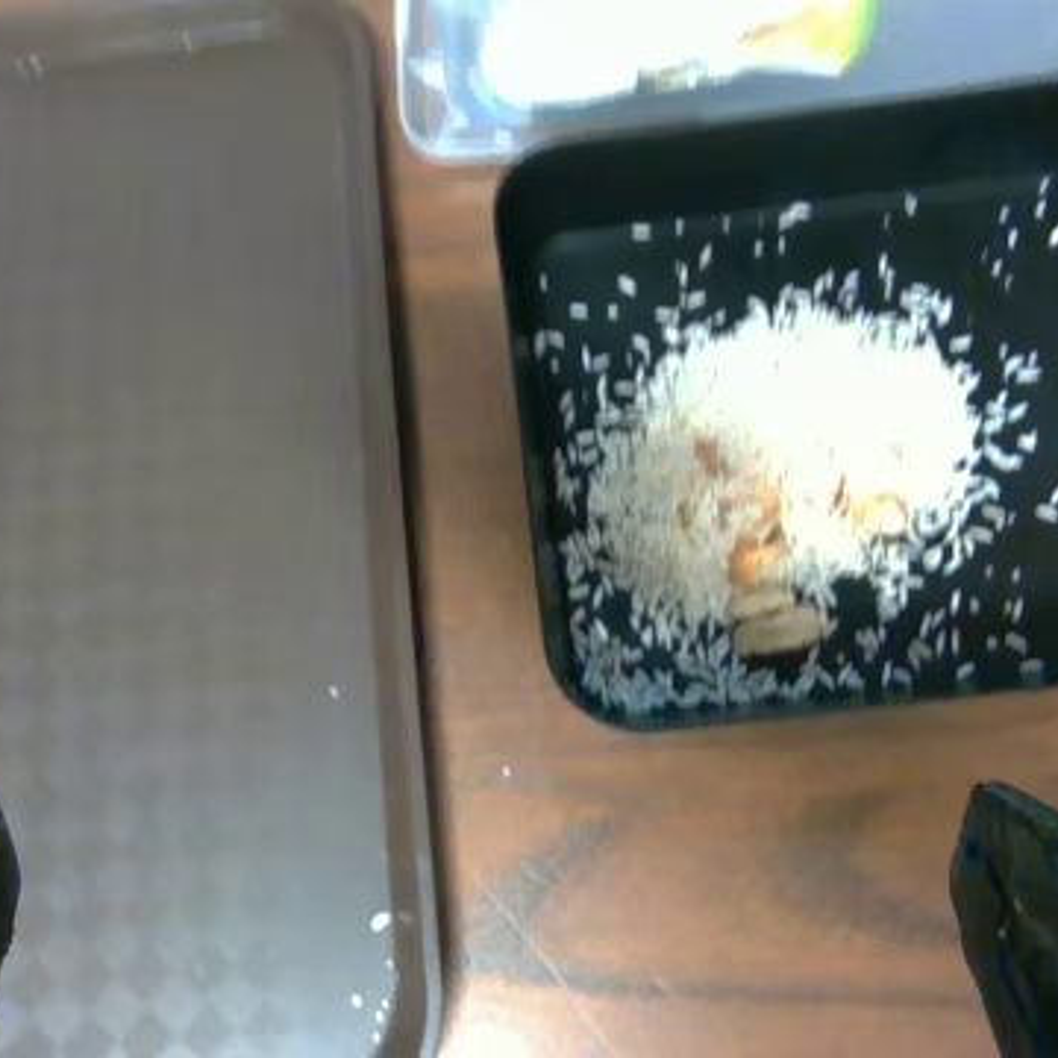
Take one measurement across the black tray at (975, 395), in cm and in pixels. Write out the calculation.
Actual size: about 18.5 cm
Opposite edges: (942, 97), (1007, 684)
Size in pixels = sqrt((1007 - 942)^2 + (684 - 97)^2) = 591 px
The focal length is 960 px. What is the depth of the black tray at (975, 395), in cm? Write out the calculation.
Distance from the camera = focal length * actual size / size in pixels = 960 * 18.5 / 591 = 30.1 cm
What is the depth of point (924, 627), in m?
0.289
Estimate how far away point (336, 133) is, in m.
0.359
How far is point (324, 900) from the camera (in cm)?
28.2
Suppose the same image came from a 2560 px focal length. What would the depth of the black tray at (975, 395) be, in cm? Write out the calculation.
Distance from the camera = focal length * actual size / size in pixels = 2560 * 18.5 / 591 = 80.1 cm
